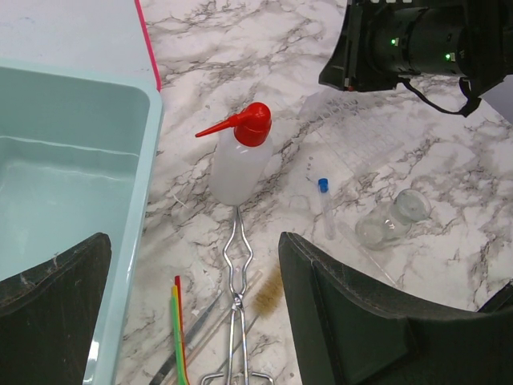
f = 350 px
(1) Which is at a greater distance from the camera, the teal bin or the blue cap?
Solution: the blue cap
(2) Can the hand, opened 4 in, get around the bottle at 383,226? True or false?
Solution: true
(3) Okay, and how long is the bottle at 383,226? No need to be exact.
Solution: 4 in
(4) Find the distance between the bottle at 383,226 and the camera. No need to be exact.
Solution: 16 in
